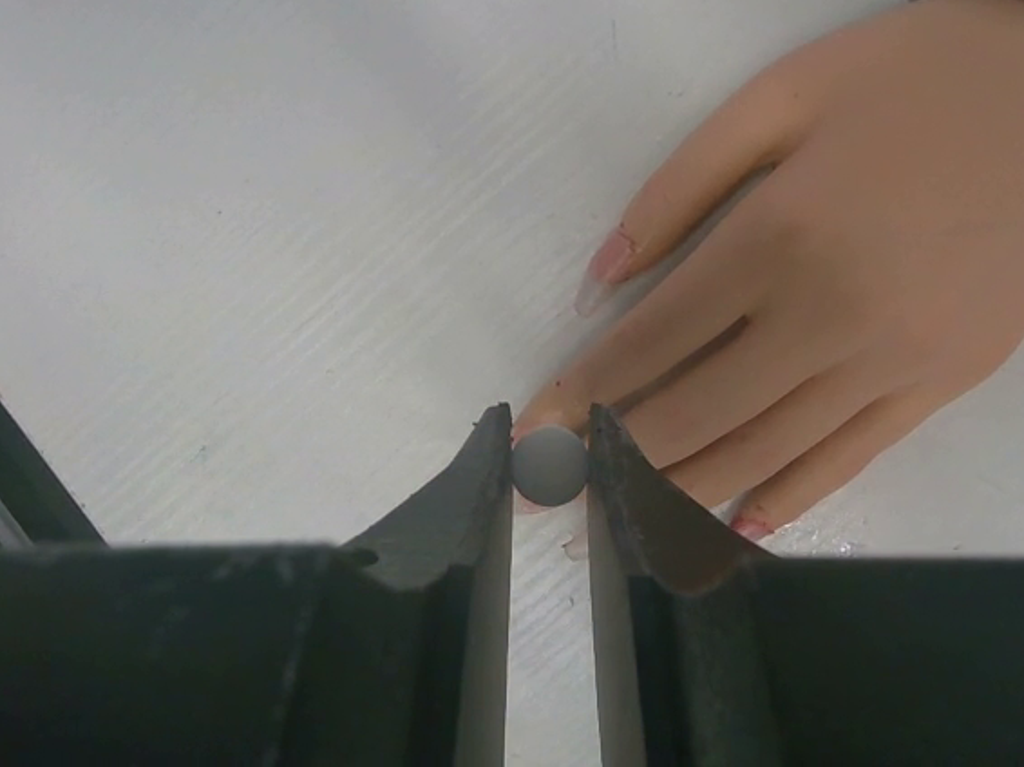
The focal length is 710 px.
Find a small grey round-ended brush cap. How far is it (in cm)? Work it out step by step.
Pixel: (550, 460)
Opposite edges: (549, 426), (549, 505)
Size in the image = 505 - 426 = 79 px
Real size ≈ 1.5 cm
Depth = focal length * real size / size in the image = 710 * 1.5 / 79 = 13.5 cm
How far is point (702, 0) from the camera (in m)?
0.184
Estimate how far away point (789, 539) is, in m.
0.188
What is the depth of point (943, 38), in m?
0.144
